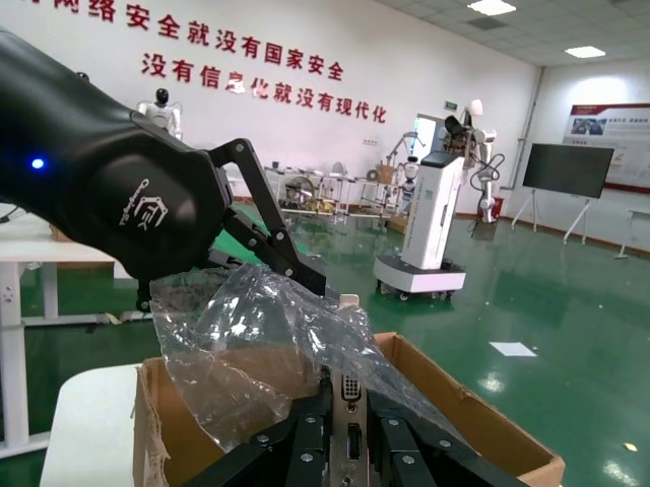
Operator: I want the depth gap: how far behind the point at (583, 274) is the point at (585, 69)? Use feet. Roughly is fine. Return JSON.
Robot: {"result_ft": 6}
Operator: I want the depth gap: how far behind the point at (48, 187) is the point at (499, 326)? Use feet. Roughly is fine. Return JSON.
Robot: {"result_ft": 10}
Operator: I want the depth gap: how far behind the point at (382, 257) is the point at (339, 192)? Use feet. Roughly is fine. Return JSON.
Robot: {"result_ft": 10}
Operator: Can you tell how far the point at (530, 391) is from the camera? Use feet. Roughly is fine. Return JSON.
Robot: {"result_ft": 7}
